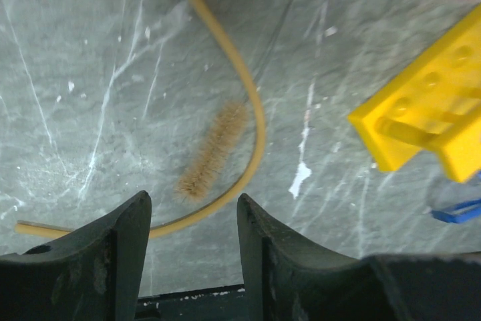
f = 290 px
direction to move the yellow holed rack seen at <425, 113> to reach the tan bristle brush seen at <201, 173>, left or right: left
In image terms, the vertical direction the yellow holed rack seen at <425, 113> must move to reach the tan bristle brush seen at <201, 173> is down.
